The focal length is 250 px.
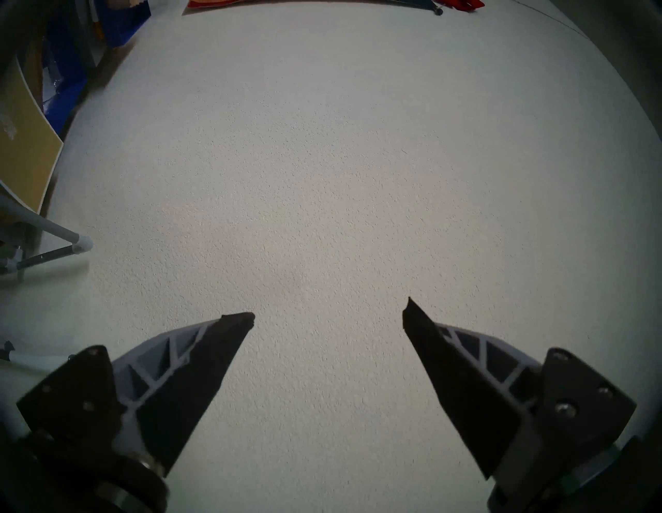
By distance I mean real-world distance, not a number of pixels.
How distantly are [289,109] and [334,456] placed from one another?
1.702 ft

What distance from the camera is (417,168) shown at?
15.74 inches

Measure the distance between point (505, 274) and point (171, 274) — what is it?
0.474 meters

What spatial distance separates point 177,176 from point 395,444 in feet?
1.569

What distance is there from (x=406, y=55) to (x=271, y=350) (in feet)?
2.101

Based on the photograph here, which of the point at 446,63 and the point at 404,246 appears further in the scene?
the point at 446,63

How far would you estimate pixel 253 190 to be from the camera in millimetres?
368

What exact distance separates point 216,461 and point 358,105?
22.62 inches

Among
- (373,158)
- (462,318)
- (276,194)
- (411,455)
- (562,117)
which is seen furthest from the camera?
(562,117)

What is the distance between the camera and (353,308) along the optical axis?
322mm

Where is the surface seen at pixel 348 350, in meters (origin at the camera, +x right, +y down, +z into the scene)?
(0.026, 0.123, 0.304)

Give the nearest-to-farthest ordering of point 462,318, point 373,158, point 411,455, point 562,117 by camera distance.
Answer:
point 411,455 < point 462,318 < point 373,158 < point 562,117

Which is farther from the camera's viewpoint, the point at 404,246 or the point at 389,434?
the point at 404,246

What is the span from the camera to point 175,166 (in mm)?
375

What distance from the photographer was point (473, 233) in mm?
367

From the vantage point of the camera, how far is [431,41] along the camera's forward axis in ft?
1.755

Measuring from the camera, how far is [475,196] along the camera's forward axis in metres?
0.390

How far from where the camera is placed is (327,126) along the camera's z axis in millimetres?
417

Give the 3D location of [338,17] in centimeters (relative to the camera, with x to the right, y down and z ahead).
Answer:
(2.7, -58.3, 54.3)

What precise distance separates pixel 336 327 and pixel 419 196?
9.22 inches

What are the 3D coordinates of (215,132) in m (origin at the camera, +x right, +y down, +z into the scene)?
(-0.187, -0.200, 0.401)

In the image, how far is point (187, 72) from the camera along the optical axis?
450 millimetres

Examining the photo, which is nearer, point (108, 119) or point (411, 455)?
point (411, 455)
